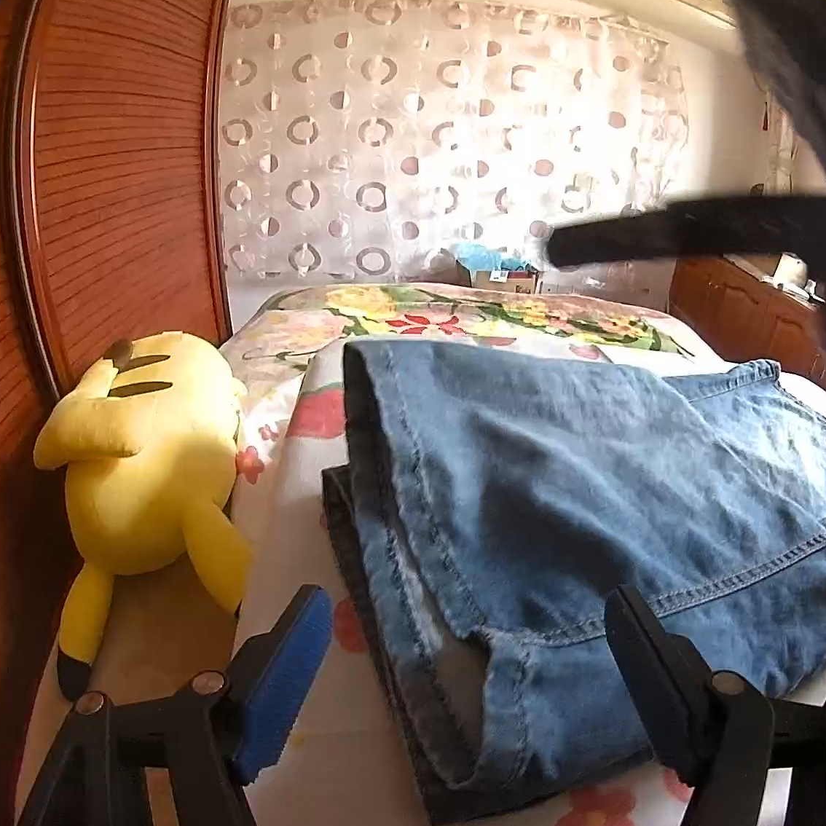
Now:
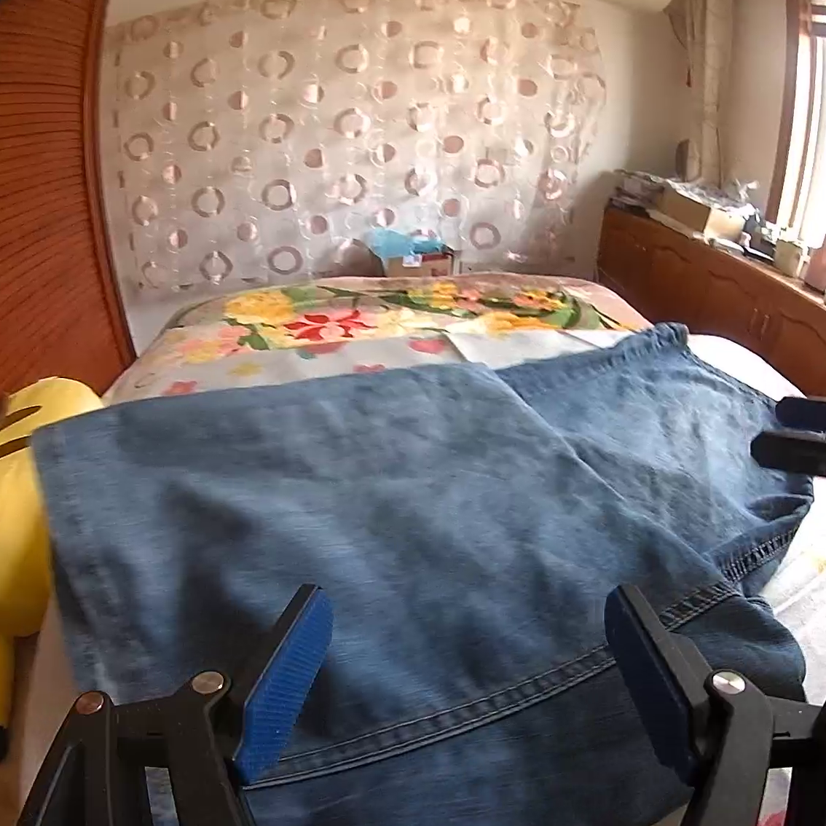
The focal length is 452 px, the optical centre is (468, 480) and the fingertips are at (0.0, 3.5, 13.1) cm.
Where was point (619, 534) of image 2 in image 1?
[762, 499]
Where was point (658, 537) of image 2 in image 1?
[788, 504]
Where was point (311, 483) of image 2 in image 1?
[569, 433]
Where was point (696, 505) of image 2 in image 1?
[801, 492]
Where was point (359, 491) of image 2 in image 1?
[601, 445]
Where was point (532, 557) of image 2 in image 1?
[716, 504]
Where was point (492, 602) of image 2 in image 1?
[700, 528]
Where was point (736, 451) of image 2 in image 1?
[819, 462]
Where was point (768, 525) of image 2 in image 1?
out of view
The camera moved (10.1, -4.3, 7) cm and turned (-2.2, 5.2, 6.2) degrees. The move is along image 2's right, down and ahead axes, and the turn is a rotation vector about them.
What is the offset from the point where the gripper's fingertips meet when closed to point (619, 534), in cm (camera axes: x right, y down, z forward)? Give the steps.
In image 1: (762, 499)
Lens distortion: too large to triangulate
Depth by eye ≈ 20.1 cm
Right of the camera ≈ 7.1 cm
Down from the camera ≈ 2.6 cm
Offset = (right, down, depth) - fingertips = (7.1, 2.6, 20.1) - (0.0, 3.5, 13.1) = (7.1, -0.9, 7.0) cm
Between the fingers? no
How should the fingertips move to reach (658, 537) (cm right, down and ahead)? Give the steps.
In image 1: (788, 504)
Lens distortion: too large to triangulate
Depth by eye ≈ 20.0 cm
Right of the camera ≈ 9.1 cm
Down from the camera ≈ 2.8 cm
Offset = (right, down, depth) - fingertips = (9.1, 2.8, 20.0) - (0.0, 3.5, 13.1) = (9.1, -0.7, 6.9) cm
Between the fingers? no
